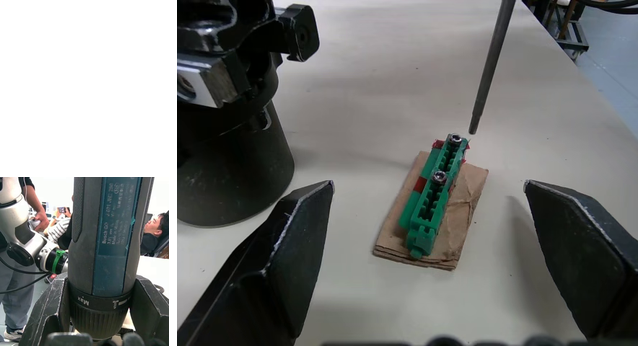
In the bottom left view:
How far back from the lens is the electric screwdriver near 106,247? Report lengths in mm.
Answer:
62 mm
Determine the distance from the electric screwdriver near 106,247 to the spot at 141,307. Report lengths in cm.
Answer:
3.6 cm
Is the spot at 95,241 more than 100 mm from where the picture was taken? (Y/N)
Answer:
N
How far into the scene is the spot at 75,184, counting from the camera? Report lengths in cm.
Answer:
6.2 cm
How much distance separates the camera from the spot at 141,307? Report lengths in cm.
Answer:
6.9 cm
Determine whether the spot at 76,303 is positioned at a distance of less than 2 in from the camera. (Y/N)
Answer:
N
